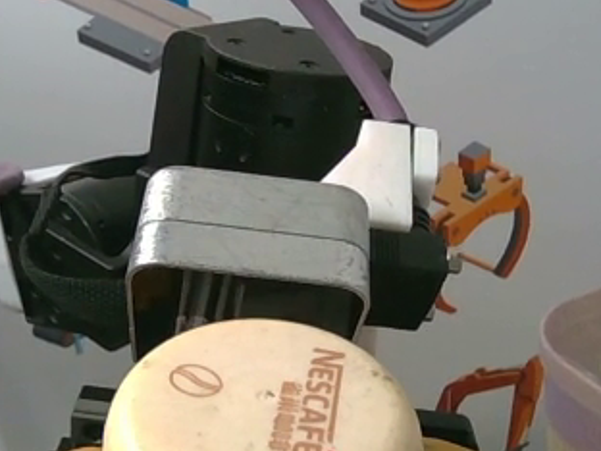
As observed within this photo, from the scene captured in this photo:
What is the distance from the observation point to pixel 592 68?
76.0 cm

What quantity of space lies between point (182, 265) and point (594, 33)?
719 millimetres

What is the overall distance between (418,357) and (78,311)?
626mm

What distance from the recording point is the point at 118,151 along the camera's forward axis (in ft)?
2.385

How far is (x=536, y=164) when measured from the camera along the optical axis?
0.787m

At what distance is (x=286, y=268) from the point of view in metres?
0.127

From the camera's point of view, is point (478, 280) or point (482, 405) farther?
point (482, 405)

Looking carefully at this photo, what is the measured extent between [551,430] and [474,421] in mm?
361

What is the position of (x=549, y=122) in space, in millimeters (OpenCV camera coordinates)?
(249, -104, 774)

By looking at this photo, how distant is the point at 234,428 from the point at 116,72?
26.38 inches

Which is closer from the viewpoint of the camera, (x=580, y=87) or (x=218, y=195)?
(x=218, y=195)

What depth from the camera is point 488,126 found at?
2.515 ft

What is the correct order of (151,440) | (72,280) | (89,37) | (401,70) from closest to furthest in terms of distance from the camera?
(151,440)
(72,280)
(89,37)
(401,70)

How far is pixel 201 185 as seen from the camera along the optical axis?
0.137m

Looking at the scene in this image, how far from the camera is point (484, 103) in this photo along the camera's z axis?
29.85 inches

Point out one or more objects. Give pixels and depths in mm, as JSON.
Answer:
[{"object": "cream cap", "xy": [261, 450], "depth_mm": 72}]

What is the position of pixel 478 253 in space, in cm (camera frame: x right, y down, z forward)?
(18.6, 2.9, 81.4)

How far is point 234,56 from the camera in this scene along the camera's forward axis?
0.715ft
